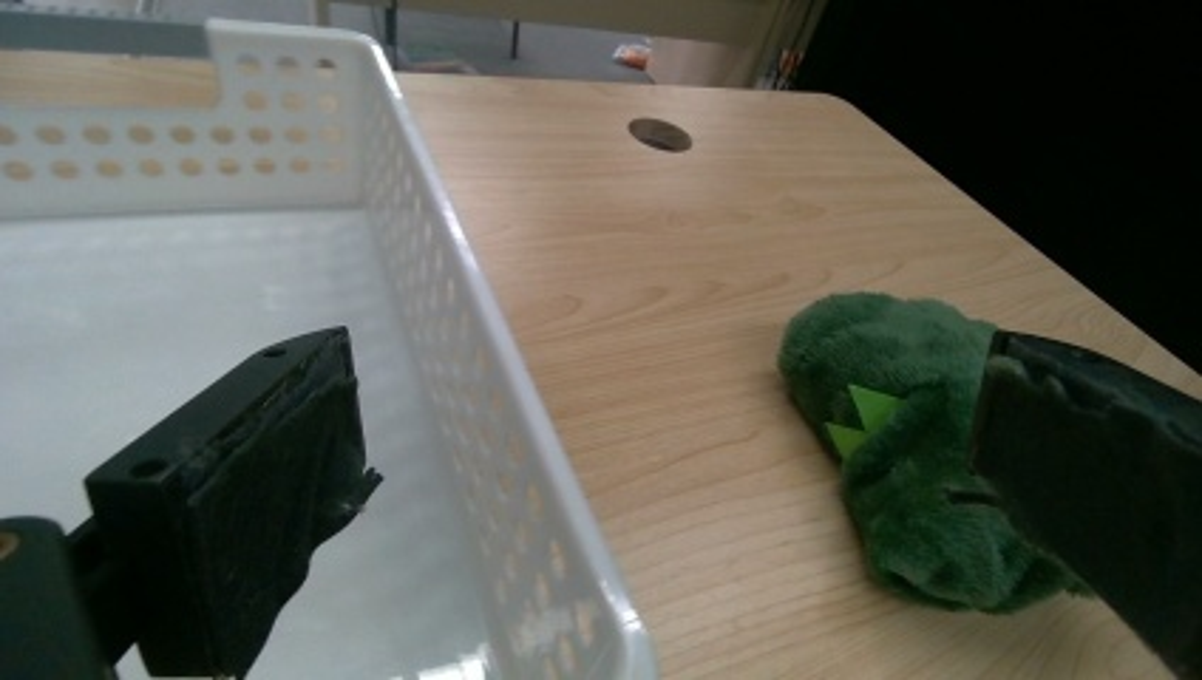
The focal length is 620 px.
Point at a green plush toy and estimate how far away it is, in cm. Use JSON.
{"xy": [883, 355], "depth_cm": 24.7}
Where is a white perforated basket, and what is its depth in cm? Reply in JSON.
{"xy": [222, 228], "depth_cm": 28.1}
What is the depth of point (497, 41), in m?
2.18
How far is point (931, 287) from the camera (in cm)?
39.0
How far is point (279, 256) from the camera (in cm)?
27.7
